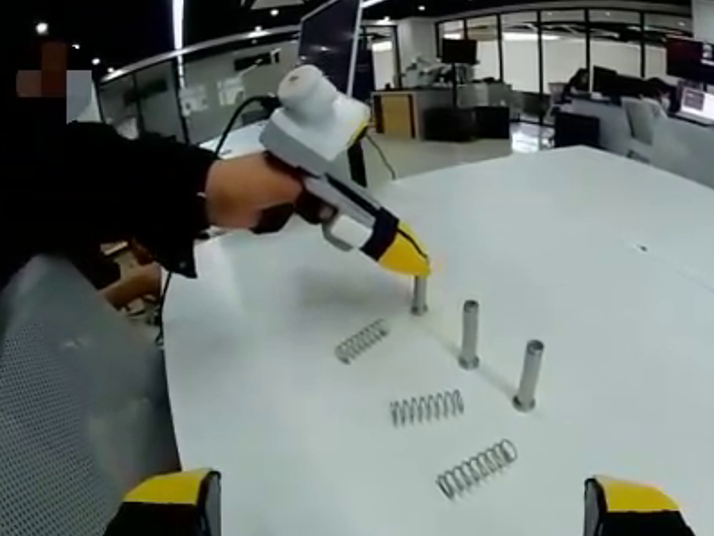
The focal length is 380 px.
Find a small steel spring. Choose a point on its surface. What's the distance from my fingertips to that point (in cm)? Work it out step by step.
Where the fingertips would meet: pixel (406, 489), depth ≈ 12.5 cm
Small steel spring: pixel (373, 333), depth ≈ 35.4 cm
Forward = object depth - fingertip depth = 35.4 - 12.5 = 22.9 cm
Right of the fingertips ≈ -2.5 cm
Down from the fingertips ≈ -4.4 cm
Total distance = sqrt(forward^2 + right^2 + down^2) = sqrt(22.9^2 + (-2.5)^2 + (-4.4)^2) = 23.5 cm
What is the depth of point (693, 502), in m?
0.173
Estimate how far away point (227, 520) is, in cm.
20.7
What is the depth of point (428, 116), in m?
4.511
